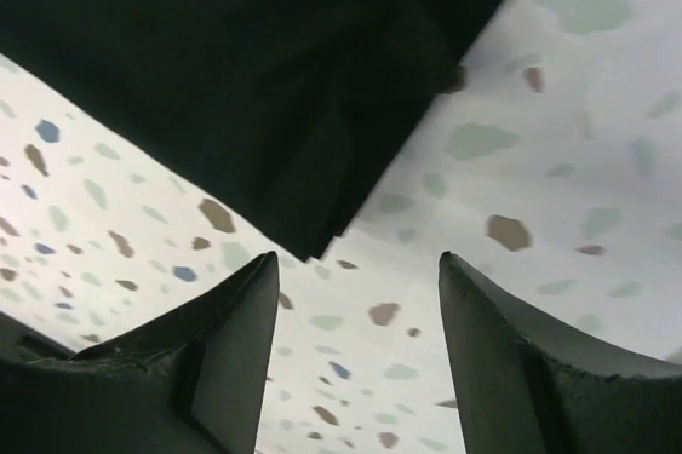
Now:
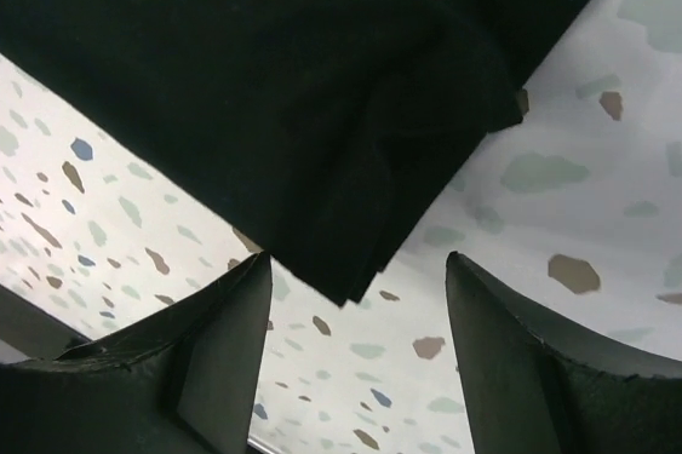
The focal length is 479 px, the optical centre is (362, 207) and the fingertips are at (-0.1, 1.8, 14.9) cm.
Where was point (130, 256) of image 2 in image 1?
[92, 240]
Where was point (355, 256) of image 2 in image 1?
[314, 218]
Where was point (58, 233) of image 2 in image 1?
[16, 220]
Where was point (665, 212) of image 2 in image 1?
[580, 173]
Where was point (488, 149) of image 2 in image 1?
[433, 122]
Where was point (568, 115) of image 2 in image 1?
[499, 88]
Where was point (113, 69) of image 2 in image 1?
[88, 51]
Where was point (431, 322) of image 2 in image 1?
[386, 288]
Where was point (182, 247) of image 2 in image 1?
[147, 228]
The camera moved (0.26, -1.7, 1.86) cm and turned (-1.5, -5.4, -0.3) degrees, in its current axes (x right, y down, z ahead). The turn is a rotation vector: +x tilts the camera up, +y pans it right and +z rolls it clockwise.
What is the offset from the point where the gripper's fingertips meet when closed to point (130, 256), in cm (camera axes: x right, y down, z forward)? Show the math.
In image 1: (92, 240)
Lens distortion: small
With the camera's turn undone = (92, 240) rotated by (1.5, 5.4, 0.3) degrees = (149, 225)
Disparity in y = 225 - 256 = -31 px
Pixels from centre = 225 - 207 = 18 px
Depth = (focal length * move down - pixels from centre * move ahead) / disparity = (479 * (-1.7) - 18 * 1.86) / (-31) = (-814.3 - 33.48) / (-31) = -847.78 / (-31) = 27.3 cm
Right of the camera = (x - centre x) * depth / focal length = (130 - 362) * 27.3 / 479 = -13.2 cm
Down from the camera = (y - centre y) * depth / focal length = (256 - 207) * 27.3 / 479 = 2.8 cm
From the fingertips = (right, down, depth) - fingertips = (-13.2, 2.8, 27.3) - (-0.1, 1.8, 14.9) = (-13.1, 1.0, 12.4) cm
Would closing now pinch that exact spot? no
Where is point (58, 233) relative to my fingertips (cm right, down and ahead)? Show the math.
In image 1: (16, 220)
Lens distortion: small
With the camera's turn undone = (16, 220) rotated by (1.5, 5.4, 0.3) degrees = (81, 205)
Disparity in y = 205 - 233 = -28 px
Pixels from centre = 205 - 207 = -2 px
Depth = (focal length * move down - pixels from centre * move ahead) / disparity = (479 * (-1.7) - (-2) * 1.86) / (-28) = (-814.3 - (-3.72)) / (-28) = -810.58 / (-28) = 28.9 cm
Right of the camera ≈ -18.6 cm
Down from the camera ≈ 1.6 cm
From the fingertips = (right, down, depth) - fingertips = (-18.6, 1.6, 28.9) - (-0.1, 1.8, 14.9) = (-18.5, -0.2, 14.0) cm
Would closing now pinch that exact spot? no
